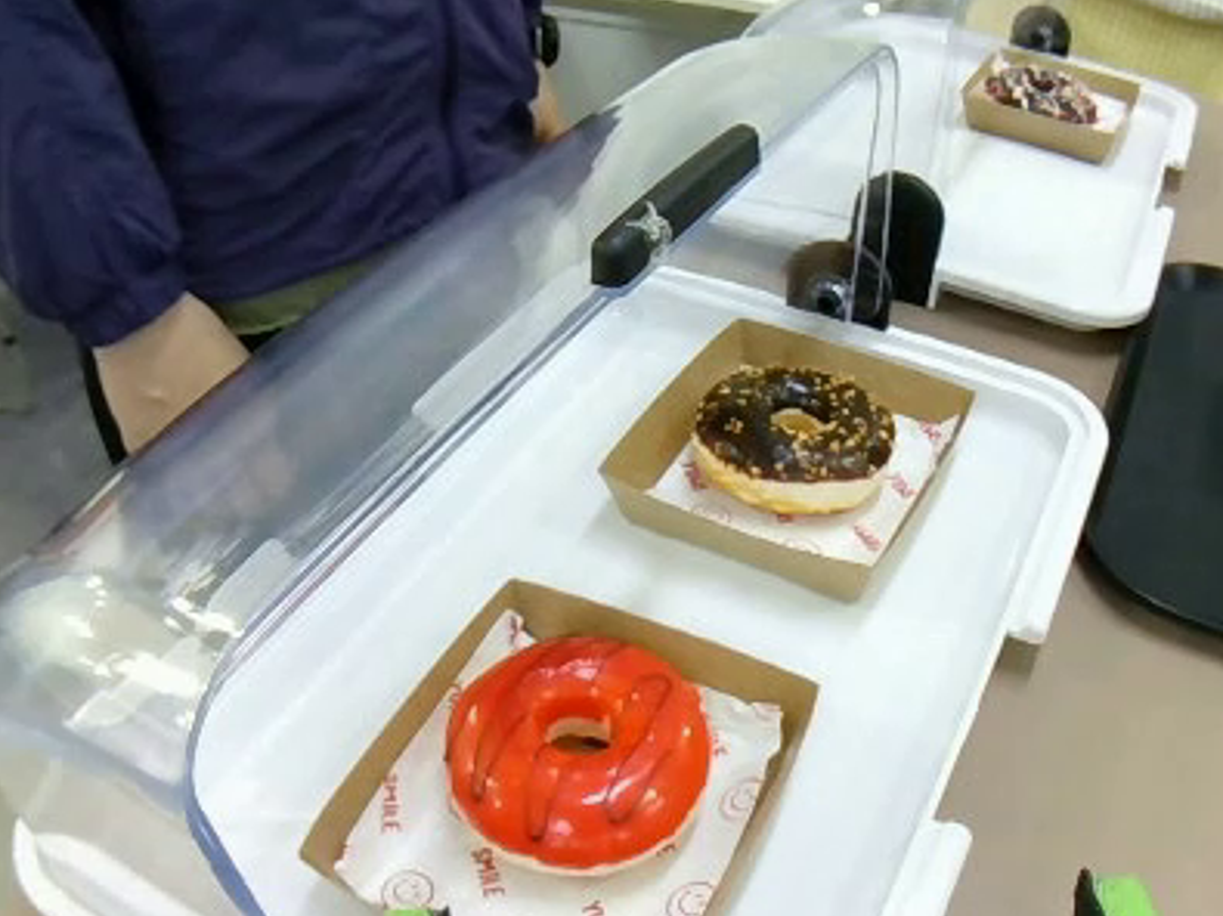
The camera sees the donut located at (x=580, y=734) at a depth of 385 millimeters.
The width of the donut located at (x=580, y=734) is 91 millimeters.
